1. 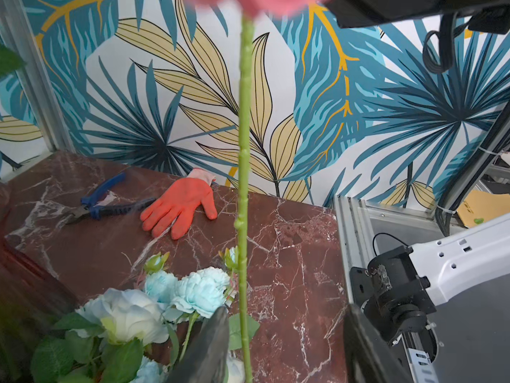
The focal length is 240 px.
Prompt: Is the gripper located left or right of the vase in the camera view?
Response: right

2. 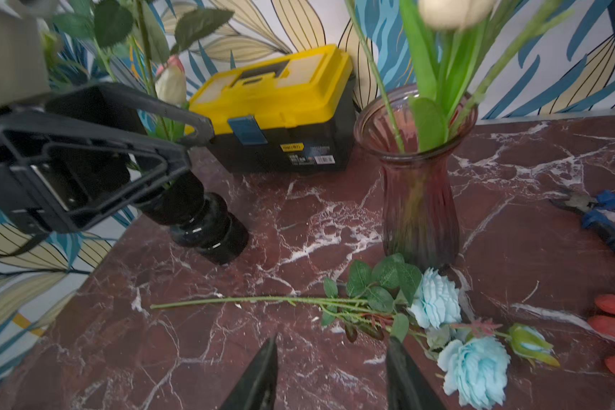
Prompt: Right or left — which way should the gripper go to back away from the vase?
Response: left

